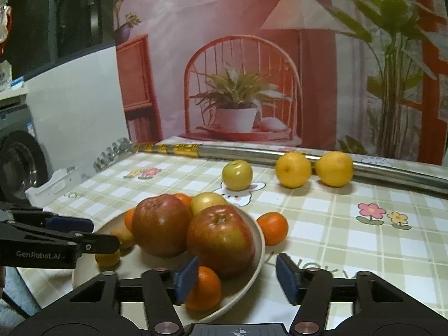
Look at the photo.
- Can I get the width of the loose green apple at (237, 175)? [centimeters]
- About 4.8 centimeters.
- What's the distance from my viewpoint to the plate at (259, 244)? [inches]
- About 8.6 inches.
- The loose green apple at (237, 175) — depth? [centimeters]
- About 35.2 centimeters.
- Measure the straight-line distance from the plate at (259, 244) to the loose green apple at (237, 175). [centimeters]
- About 15.6 centimeters.
